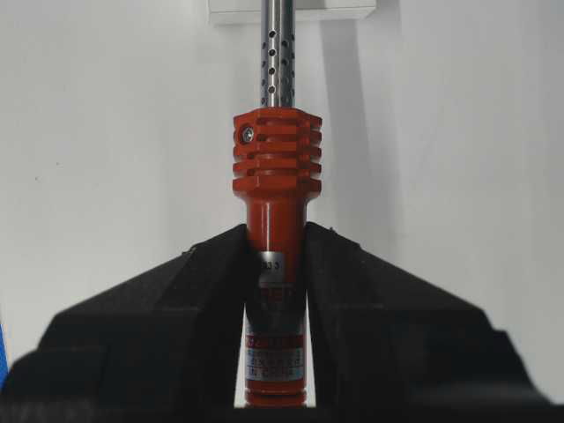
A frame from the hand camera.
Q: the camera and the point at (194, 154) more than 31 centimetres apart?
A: nope
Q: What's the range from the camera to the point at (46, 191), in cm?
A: The depth is 20 centimetres.
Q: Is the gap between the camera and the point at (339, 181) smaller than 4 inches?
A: nope
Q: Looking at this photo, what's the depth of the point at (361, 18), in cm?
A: It's about 20 centimetres away.
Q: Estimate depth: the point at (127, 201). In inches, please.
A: I'd estimate 8 inches.
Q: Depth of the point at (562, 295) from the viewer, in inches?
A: 9 inches or so.
